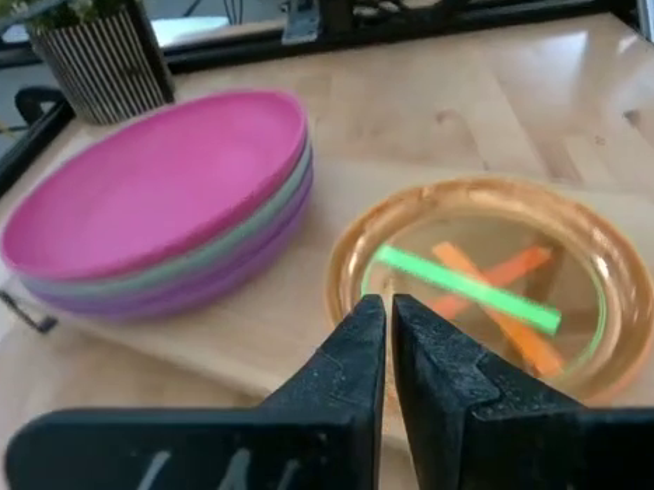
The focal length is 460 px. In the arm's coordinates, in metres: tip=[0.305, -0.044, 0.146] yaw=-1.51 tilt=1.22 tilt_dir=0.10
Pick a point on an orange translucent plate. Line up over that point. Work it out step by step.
Orange translucent plate: at (633, 304)
Going straight down, the gripper lands: below the image
Error right in the image ~ 0.109 m
Error up in the image ~ 0.065 m
Image right, in the arm's axes = (cos(yaw), sin(yaw)) = (cos(-1.51), sin(-1.51)) = (0.061, -0.998)
Image up, in the arm's axes = (-sin(yaw), cos(yaw)) = (0.998, 0.061)
Move = error right * image right + error up * image up = 0.109 * (0.061, -0.998) + 0.065 * (0.998, 0.061) = (0.072, -0.105) m
Goal = tip + move = (0.305, -0.044) + (0.072, -0.105) = (0.377, -0.149) m
Distance to move = sqrt(0.072**2 + (-0.105)**2) = 0.127 m
Lined up to begin with (within 0.02 m)? 0.127 >= 0.02, so no
